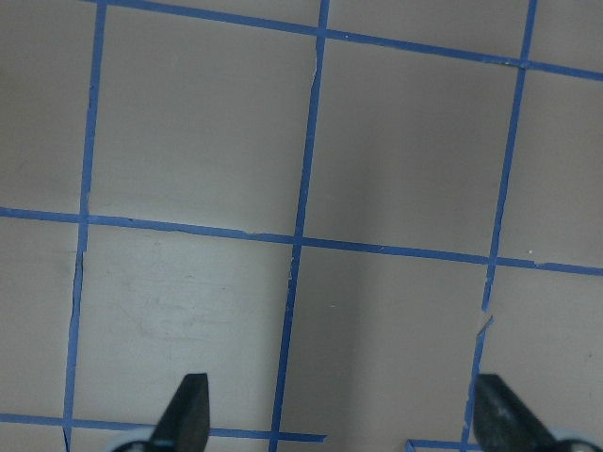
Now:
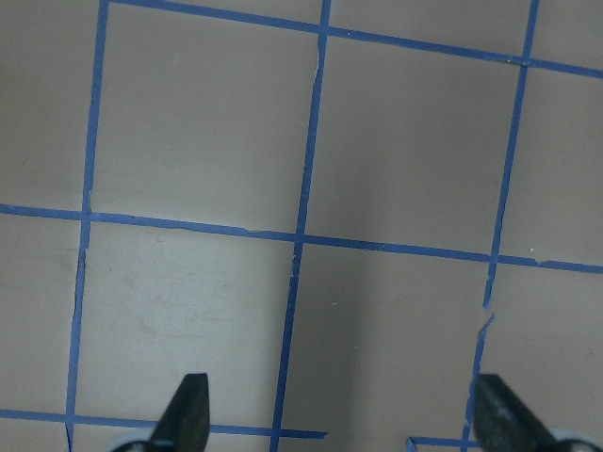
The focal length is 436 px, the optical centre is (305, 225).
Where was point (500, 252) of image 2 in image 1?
[499, 254]
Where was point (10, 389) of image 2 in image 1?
[8, 393]
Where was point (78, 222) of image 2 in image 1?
[76, 225]
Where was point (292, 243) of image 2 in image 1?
[290, 245]
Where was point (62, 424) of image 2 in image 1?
[60, 427]
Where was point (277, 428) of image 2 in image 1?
[275, 431]
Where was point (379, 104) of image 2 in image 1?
[377, 107]
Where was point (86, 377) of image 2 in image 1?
[84, 380]
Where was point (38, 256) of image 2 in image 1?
[35, 259]
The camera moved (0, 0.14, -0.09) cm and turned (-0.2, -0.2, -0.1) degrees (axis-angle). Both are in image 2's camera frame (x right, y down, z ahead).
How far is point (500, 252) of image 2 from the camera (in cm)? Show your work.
Match in image 1: (499, 254)
Lens distortion: small
Without the rotation = (499, 254) rotated by (0.2, 0.2, 0.1) degrees = (501, 253)
Disparity in x = 501 - 500 = 1 px, too small to triangulate
Estimated depth ≈ 53.4 cm
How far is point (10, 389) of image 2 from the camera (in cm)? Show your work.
Match in image 1: (8, 393)
Lens distortion: small
Without the rotation = (8, 393) rotated by (0.2, 0.2, 0.1) degrees = (10, 390)
Disparity in y = 390 - 389 = 1 px, too small to triangulate
Estimated depth ≈ 49.5 cm
